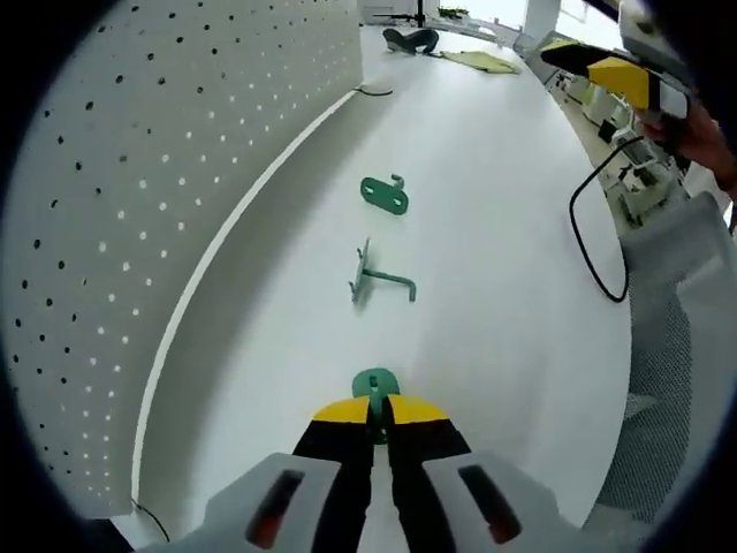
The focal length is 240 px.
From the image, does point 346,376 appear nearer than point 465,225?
Yes

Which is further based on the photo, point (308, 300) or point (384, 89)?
point (384, 89)

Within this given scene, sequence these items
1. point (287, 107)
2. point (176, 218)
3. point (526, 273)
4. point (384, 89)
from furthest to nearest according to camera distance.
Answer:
point (384, 89) → point (287, 107) → point (526, 273) → point (176, 218)

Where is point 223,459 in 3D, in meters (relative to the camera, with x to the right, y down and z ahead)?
(-0.112, 0.131, 0.118)

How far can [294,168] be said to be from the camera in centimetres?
22.9

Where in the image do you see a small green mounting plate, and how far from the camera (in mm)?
[374,384], 126 mm

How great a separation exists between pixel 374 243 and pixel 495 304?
102 millimetres

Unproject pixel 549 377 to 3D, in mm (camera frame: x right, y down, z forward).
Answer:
(130, 71, 136)

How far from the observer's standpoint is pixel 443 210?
19.8 centimetres

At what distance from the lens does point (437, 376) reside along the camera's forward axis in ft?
0.473

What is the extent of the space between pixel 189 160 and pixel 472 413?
0.269 metres

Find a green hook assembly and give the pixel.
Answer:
(380,279)

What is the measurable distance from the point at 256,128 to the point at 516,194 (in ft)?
0.870

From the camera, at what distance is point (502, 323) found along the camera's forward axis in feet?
0.513

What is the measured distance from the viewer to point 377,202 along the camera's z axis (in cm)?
19.6

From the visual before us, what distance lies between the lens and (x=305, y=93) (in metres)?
0.215

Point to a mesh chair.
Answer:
(662, 369)

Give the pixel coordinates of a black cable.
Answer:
[584, 254]

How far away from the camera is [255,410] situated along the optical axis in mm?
136

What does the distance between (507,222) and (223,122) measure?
10.27 inches

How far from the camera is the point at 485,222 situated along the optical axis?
0.630ft

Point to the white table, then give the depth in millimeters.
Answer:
[494,229], 189 millimeters

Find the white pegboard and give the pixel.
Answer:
(139, 173)
